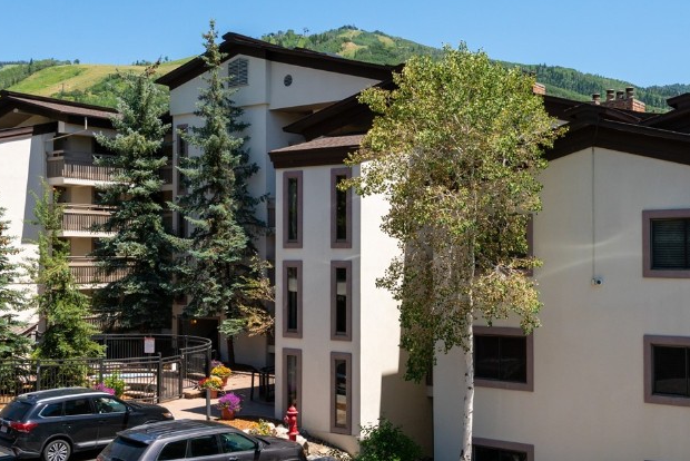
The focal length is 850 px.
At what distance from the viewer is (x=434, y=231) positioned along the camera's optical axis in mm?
19013

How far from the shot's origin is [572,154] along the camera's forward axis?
20.8 metres

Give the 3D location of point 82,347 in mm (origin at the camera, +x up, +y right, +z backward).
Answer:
(-3833, -8624, -28477)

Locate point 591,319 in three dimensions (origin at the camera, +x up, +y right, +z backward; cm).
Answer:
(-207, 584, -2048)

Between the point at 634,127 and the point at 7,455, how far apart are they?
678 inches

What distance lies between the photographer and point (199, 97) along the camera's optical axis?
35597mm

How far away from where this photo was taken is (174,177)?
38774 millimetres

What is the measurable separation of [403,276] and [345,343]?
480 centimetres

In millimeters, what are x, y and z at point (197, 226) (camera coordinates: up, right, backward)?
(187, -6210, -36053)

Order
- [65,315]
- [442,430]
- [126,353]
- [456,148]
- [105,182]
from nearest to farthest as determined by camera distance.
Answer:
[456,148]
[442,430]
[65,315]
[126,353]
[105,182]

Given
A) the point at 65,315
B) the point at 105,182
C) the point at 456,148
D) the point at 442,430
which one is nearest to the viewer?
the point at 456,148

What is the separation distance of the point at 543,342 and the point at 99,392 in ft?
36.4

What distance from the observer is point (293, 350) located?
1016 inches

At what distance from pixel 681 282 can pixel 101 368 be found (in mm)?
18679

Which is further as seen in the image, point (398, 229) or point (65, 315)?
point (65, 315)

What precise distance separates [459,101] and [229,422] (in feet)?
39.3

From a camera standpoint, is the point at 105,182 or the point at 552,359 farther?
the point at 105,182

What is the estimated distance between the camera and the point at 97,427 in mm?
21355

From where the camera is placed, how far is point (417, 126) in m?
19.1

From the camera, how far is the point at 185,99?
38293mm

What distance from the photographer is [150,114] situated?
123 ft

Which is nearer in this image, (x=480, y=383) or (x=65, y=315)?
(x=480, y=383)

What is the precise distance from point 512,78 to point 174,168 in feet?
74.5
